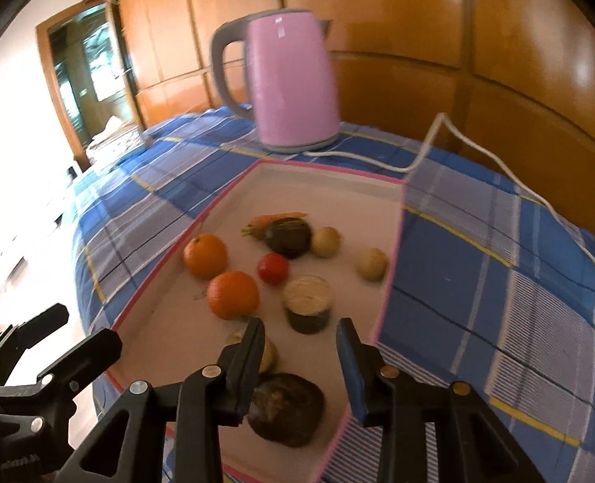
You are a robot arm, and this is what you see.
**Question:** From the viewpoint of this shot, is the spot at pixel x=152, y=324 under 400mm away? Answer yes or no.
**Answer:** yes

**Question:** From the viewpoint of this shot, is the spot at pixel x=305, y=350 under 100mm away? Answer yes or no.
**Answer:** no

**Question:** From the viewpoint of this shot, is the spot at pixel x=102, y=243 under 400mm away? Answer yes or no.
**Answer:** yes

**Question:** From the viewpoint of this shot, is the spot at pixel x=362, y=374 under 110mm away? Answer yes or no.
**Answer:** yes

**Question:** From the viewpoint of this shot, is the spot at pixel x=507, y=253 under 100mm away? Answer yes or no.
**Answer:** no

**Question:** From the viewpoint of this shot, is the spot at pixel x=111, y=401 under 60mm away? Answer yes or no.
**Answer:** no

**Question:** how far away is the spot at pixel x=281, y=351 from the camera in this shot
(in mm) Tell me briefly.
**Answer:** Approximately 159mm.

